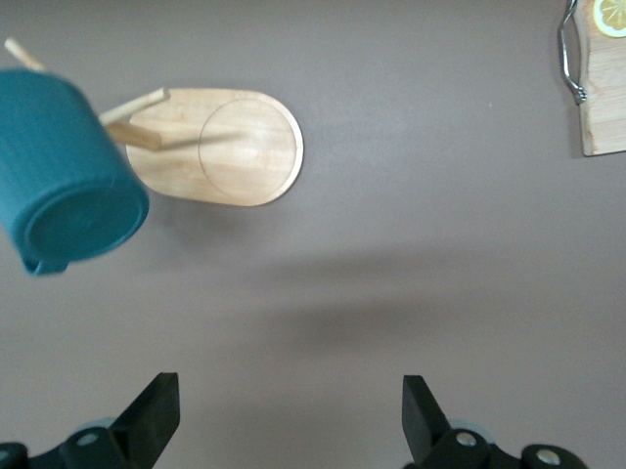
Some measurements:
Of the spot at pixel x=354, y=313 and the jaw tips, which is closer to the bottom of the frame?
the jaw tips
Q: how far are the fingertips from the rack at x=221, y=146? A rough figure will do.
about 0.35 m
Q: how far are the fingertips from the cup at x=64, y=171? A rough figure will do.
about 0.16 m
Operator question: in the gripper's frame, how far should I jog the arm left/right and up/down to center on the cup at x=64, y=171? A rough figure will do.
left: 0.12 m and up: 0.09 m
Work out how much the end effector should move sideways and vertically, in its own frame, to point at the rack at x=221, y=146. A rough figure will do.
left: 0.10 m and up: 0.15 m
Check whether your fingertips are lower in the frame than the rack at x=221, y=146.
yes
